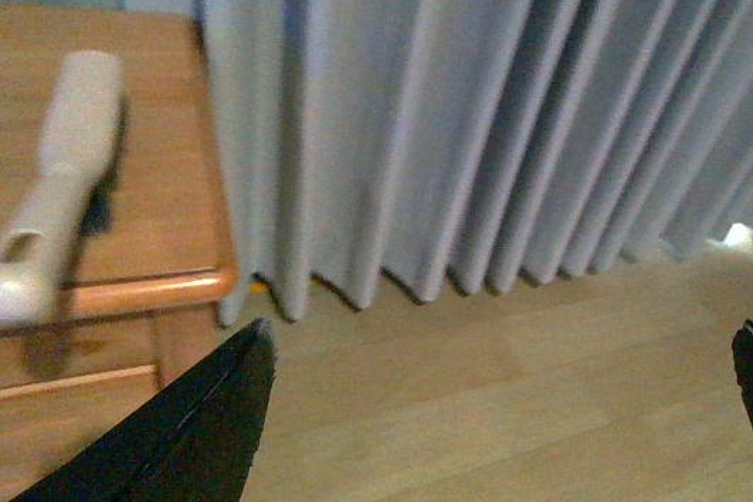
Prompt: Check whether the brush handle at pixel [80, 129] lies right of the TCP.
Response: no

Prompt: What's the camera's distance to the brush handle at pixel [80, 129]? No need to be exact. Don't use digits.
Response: three hundred forty millimetres

